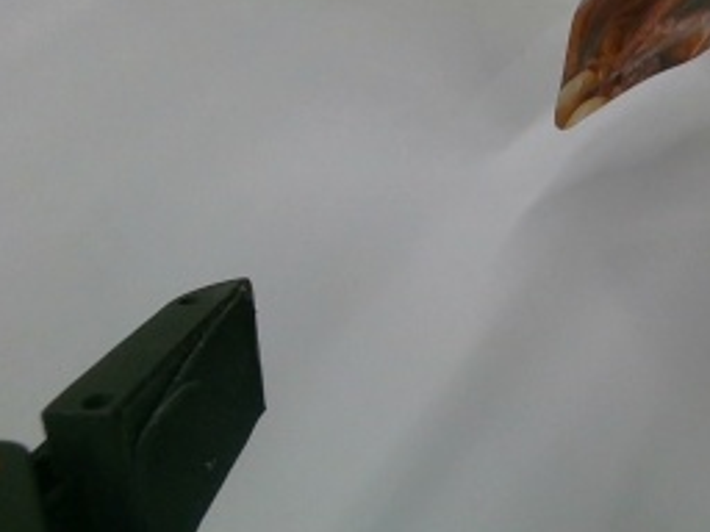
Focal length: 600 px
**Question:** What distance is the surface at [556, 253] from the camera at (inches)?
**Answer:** 9.8 inches

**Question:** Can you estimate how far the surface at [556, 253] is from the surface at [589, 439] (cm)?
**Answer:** 7.8 centimetres

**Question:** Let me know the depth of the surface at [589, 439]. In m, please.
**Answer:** 0.218 metres

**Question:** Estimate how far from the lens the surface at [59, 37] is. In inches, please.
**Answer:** 11.1 inches

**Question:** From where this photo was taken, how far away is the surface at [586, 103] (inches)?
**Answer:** 8.5 inches

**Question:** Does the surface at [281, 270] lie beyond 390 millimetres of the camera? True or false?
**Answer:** false

